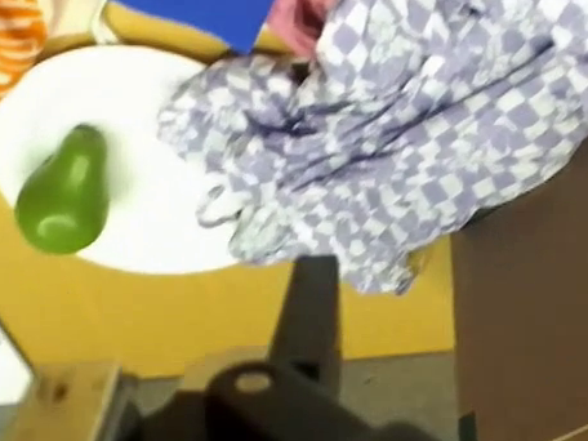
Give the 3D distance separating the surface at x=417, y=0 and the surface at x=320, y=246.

About 23.1cm.

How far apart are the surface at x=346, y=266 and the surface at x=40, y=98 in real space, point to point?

About 23.9cm.

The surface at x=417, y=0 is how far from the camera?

About 49.3cm.

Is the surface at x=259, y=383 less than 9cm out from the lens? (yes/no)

No.

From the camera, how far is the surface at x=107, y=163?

About 70.0cm.

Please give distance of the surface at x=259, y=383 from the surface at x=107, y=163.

About 60.1cm.

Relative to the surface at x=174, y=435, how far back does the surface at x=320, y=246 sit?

About 55.9cm.

